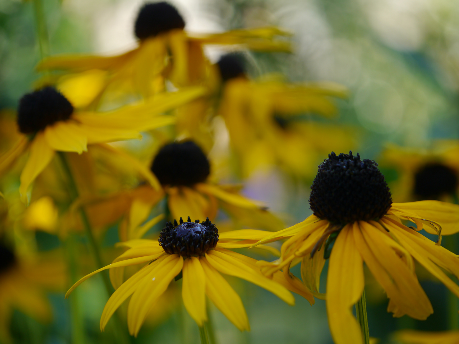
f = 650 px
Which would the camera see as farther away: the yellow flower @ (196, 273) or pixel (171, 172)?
Pixel (171, 172).
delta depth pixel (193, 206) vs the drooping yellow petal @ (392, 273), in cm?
6.9 cm.
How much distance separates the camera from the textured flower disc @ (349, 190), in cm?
15.1 cm.
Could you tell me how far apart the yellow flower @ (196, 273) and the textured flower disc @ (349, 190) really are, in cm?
4.0 cm.
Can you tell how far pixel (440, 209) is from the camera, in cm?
15.7 cm.
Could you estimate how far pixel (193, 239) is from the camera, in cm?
15.3 cm.
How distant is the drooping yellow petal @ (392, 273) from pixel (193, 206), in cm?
8.3 cm.
